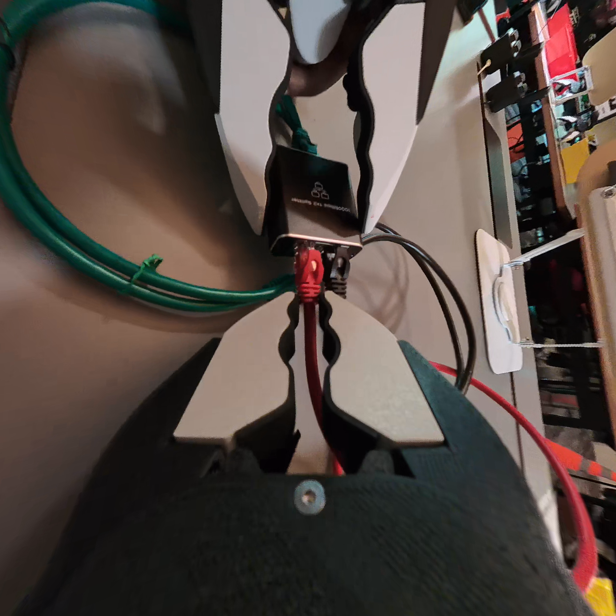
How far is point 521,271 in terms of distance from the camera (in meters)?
0.583

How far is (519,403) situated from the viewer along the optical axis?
45.6 cm

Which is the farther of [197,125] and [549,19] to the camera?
[549,19]

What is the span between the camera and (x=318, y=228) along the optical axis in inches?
5.64

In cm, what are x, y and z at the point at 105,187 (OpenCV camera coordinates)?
(-8.9, -5.3, 12.1)

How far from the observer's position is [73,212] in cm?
11.3

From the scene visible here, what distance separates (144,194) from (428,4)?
0.474 ft

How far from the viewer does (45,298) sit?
10.4 cm

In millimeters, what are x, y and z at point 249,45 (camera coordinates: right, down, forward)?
(-22, -102, 106)

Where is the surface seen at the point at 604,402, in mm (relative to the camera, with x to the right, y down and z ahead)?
(1376, 436, 1240)

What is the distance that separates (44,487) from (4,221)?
0.318 feet

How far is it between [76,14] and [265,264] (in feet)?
0.446

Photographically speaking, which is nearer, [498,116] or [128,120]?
[128,120]

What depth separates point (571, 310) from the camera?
1.508 m

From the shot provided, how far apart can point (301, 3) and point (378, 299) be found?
18.7cm

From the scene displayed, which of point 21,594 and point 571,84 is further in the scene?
point 571,84

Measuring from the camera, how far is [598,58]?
1.374 m

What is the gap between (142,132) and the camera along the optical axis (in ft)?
0.438

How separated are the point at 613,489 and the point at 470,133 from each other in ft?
17.618

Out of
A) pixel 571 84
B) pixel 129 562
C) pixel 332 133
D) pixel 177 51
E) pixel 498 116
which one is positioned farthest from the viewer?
pixel 571 84

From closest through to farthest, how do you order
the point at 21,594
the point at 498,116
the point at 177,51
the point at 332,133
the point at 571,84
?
the point at 21,594 → the point at 177,51 → the point at 332,133 → the point at 498,116 → the point at 571,84

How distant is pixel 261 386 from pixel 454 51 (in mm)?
650

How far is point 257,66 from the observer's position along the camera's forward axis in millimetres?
109
